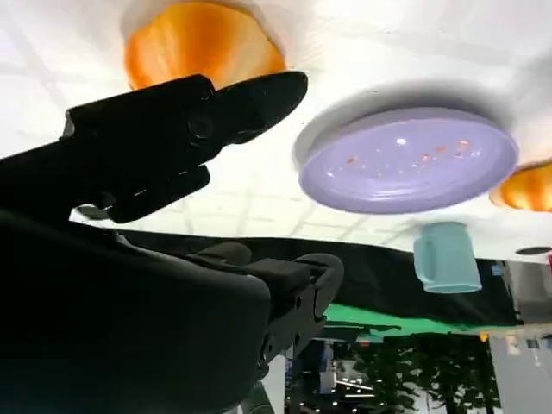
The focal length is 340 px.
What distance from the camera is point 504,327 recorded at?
1014 mm

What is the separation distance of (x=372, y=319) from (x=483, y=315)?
1.088 feet

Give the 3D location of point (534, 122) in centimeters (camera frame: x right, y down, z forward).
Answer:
(21.9, -7.5, 28.4)

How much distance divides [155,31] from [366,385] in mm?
4611

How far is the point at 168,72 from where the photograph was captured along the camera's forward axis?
0.678 ft

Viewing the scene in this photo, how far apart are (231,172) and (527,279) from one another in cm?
198.8

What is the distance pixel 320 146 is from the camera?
0.919ft

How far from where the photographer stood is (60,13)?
197 millimetres

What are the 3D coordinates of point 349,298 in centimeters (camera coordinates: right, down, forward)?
(18.4, 22.2, 84.7)

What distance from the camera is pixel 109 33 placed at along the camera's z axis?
0.683 ft

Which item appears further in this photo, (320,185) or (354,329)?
(354,329)

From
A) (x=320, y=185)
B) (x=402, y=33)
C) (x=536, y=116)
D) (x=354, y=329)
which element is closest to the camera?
(x=402, y=33)

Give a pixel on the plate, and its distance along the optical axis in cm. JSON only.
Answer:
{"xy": [405, 160], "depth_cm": 32.8}

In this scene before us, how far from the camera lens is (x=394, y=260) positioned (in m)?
0.900

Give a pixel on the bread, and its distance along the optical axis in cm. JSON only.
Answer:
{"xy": [201, 43], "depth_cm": 19.2}

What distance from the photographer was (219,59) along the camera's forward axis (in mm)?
198

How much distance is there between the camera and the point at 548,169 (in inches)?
13.47

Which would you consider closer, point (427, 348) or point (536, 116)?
point (536, 116)

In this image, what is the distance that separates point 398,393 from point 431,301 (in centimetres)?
358.7
